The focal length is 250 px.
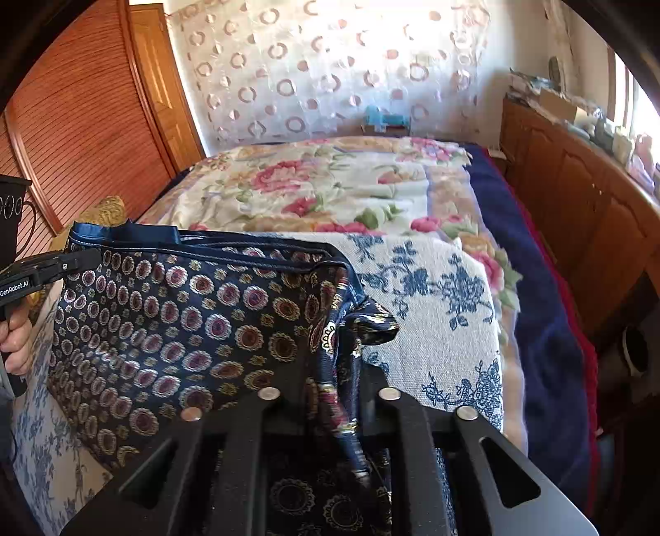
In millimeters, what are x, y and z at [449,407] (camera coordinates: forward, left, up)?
(121, -67, -67)

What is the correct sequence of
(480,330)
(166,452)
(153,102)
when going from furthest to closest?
1. (153,102)
2. (480,330)
3. (166,452)

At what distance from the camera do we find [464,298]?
6.28 inches

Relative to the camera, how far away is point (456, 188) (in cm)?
71.5

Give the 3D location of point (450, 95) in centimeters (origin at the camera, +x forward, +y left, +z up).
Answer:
(121.1, -79.2, 123.7)

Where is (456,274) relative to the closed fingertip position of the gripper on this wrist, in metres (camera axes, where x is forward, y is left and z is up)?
(0.042, -0.091, 0.044)

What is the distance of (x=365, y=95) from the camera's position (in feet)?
4.496

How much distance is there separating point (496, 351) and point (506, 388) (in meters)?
0.303

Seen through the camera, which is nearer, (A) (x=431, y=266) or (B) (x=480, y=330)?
(B) (x=480, y=330)

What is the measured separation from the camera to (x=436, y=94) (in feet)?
4.058

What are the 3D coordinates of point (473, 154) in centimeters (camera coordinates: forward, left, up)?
(89.2, -62.7, 56.5)

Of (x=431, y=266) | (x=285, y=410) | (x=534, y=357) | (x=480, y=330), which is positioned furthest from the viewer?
(x=534, y=357)

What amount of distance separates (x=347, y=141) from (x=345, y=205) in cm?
55.0

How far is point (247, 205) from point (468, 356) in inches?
30.13

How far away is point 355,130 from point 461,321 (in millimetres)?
1805

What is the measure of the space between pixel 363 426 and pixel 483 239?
2.046 feet

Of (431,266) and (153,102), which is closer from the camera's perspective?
(431,266)

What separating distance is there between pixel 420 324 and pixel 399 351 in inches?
0.91

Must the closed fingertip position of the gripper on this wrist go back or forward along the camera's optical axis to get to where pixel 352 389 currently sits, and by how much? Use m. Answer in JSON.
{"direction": "back", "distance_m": 0.046}

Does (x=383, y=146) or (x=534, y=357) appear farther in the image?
(x=383, y=146)

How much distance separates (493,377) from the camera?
0.421ft

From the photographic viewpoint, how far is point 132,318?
0.538 ft

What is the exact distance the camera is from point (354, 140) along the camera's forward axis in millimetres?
1034

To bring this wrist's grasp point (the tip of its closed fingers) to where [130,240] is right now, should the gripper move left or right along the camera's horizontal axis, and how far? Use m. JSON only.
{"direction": "left", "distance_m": 0.168}

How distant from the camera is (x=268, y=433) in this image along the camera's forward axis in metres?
0.064

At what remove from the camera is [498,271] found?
486mm

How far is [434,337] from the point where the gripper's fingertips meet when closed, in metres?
0.067
